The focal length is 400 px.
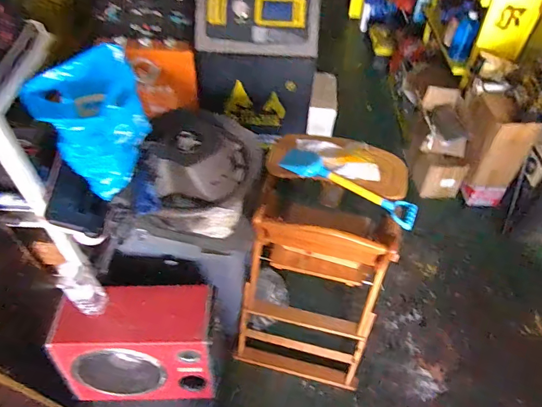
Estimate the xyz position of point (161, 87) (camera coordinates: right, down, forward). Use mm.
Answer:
(-533, -564, 1942)

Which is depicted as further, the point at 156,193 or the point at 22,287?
the point at 22,287

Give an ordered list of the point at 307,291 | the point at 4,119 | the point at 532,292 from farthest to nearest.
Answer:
1. the point at 532,292
2. the point at 307,291
3. the point at 4,119

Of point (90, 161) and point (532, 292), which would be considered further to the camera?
point (532, 292)

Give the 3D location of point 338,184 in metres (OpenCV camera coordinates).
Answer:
(0.235, -0.066, 1.380)

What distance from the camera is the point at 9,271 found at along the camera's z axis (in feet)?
3.747

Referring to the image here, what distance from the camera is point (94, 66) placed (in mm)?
937

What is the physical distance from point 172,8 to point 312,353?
1685mm

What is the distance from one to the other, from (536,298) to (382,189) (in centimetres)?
156.3

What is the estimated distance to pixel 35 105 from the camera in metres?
0.922

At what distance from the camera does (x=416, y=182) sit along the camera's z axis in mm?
2374

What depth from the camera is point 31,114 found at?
92.4 cm

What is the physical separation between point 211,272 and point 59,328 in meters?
0.476

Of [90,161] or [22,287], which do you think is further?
[22,287]

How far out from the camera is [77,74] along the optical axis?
3.149 ft

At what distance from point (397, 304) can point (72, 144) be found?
62.78 inches

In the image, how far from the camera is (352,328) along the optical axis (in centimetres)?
163.4

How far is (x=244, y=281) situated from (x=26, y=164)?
30.83 inches

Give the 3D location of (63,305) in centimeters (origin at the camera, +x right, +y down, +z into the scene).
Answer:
(-56.1, 27.6, 107.6)

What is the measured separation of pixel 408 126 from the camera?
8.636ft

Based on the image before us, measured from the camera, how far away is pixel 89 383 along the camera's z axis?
3.741 feet

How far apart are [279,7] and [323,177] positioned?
86.3 cm

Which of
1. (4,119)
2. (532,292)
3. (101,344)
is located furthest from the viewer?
(532,292)
